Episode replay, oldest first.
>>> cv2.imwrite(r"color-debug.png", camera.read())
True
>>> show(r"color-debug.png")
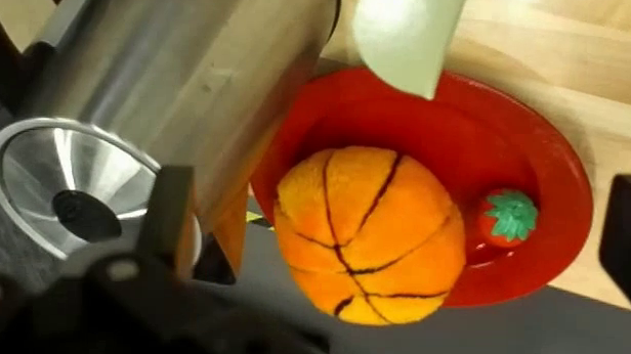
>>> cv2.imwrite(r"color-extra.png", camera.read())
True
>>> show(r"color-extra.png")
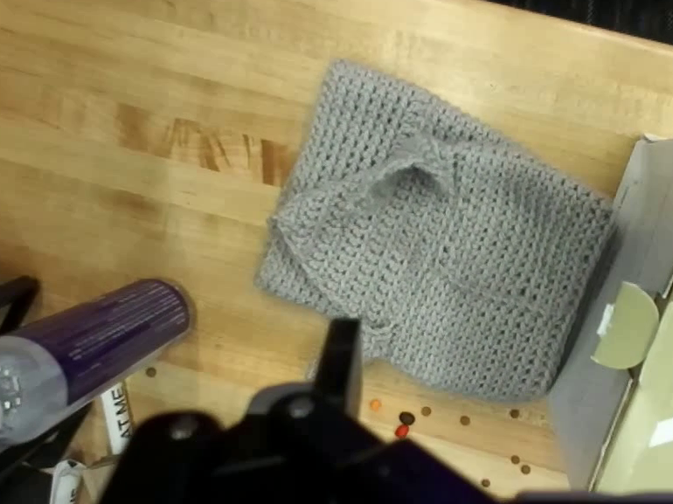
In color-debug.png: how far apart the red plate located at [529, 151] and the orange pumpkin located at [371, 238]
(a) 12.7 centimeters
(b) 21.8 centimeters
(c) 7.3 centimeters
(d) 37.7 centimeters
a
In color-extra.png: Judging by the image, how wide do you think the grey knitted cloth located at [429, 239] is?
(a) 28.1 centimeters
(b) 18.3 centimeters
b
